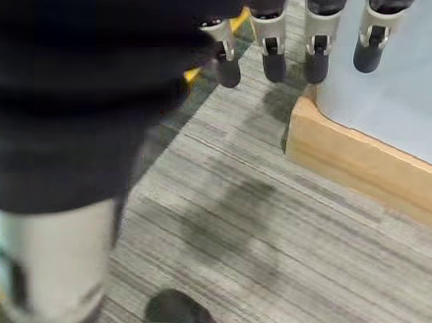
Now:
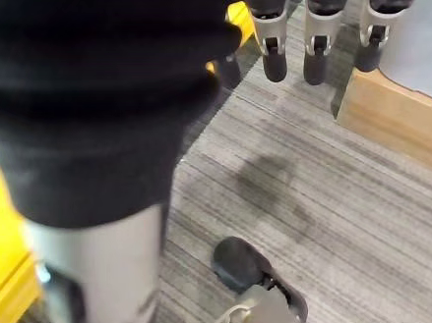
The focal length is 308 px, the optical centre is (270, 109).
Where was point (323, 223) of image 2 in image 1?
[270, 264]
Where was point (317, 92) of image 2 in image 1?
[267, 128]
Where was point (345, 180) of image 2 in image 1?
[294, 216]
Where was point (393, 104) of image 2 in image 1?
[332, 140]
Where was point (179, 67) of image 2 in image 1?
on the gripper
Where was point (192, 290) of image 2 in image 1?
out of view
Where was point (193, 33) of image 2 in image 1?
on the gripper
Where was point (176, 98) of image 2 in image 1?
on the gripper
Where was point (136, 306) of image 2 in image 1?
on the gripper
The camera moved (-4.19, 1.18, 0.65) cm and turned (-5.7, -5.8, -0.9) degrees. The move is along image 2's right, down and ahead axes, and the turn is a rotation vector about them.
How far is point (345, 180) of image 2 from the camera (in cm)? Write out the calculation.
Same point in image 1: (294, 216)
Lens distortion: small
Without the rotation = (294, 216) rotated by (5.7, 5.8, 0.9) degrees = (323, 184)
Disparity in x = 323 - 345 = -22 px
Pixels from centre = 323 - 270 = 53 px
Depth = (focal length * move right - pixels from centre * move ahead) / disparity = (308 * (-4.19) - 53 * 0.65) / (-22) = (-1290.52 - 34.45) / (-22) = -1324.97 / (-22) = 60.2 cm
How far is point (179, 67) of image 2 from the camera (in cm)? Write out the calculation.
Same point in image 1: it moves with the camera, so can't triangulate
Estimated depth ≈ 6.2 cm
